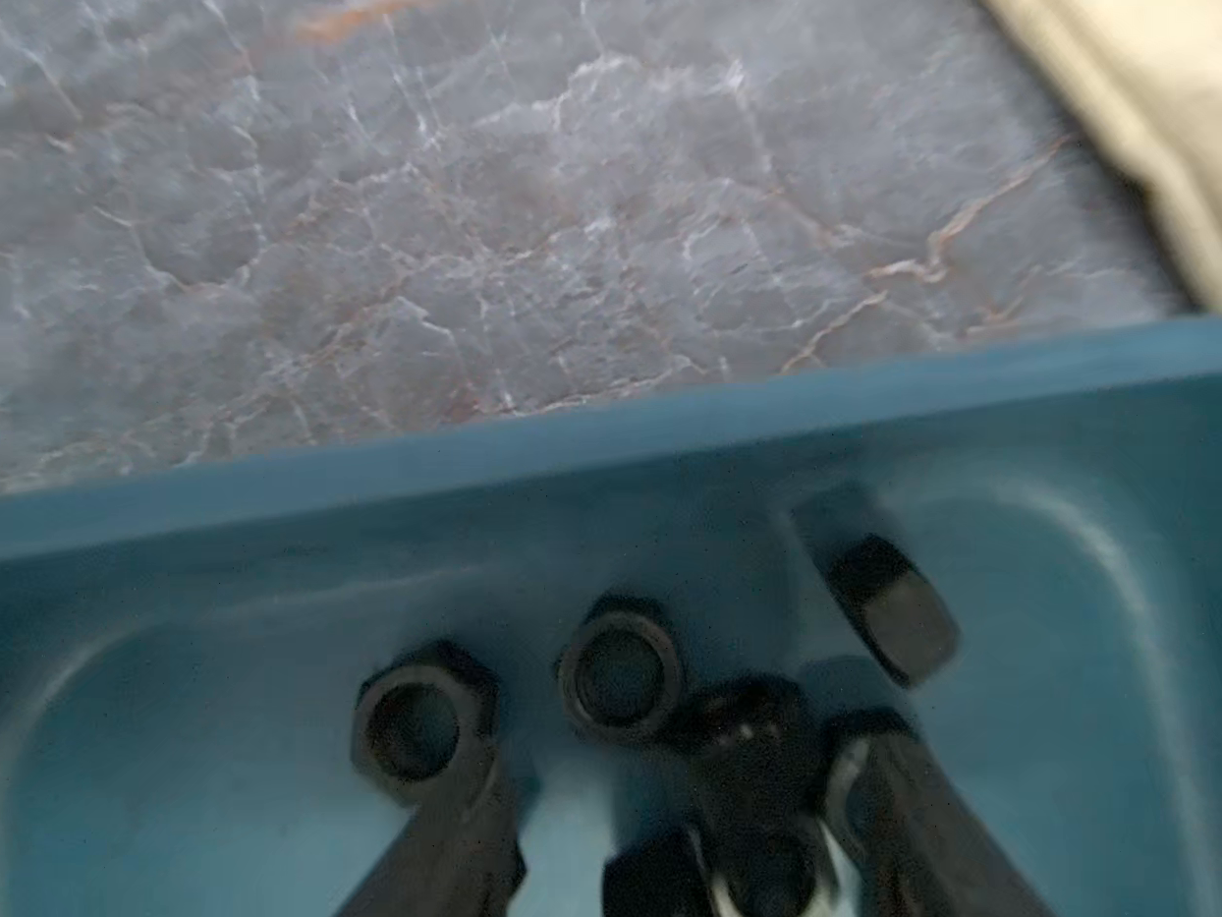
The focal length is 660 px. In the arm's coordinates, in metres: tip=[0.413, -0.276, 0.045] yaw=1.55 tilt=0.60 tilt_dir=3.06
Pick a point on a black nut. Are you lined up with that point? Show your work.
Black nut: at (427, 704)
Going straight down, the gripper lands at: (677, 743)
Gap right in the image ~ -0.043 m
Gap up in the image ~ 0.002 m
Image right, in the arm's axes = (cos(yaw), sin(yaw)) = (cos(1.55), sin(1.55)) = (0.021, 1.000)
Image up, in the arm's axes = (-sin(yaw), cos(yaw)) = (-1.000, 0.021)
Move = gap right * image right + gap up * image up = -0.043 * (0.021, 1.000) + 0.002 * (-1.000, 0.021) = (-0.003, -0.043) m
New position = tip + move = (0.413, -0.276) + (-0.003, -0.043) = (0.410, -0.319) m
Length of the move = sqrt((-0.003)**2 + (-0.043)**2) = 0.043 m
Lined up (within 0.02 m)? 0.043 >= 0.02, so no
